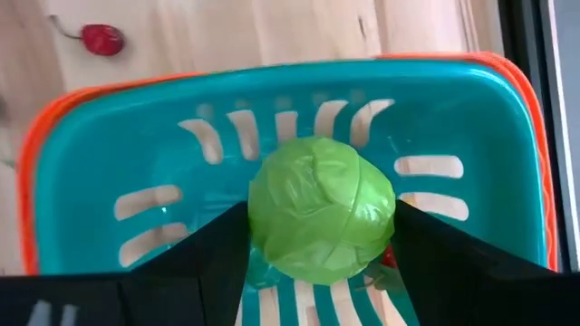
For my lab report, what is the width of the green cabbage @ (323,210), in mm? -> approximately 48 mm
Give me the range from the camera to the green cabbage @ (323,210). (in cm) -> approximately 8.6 cm
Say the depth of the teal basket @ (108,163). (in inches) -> approximately 5.3 in
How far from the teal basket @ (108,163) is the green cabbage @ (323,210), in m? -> approximately 0.108 m
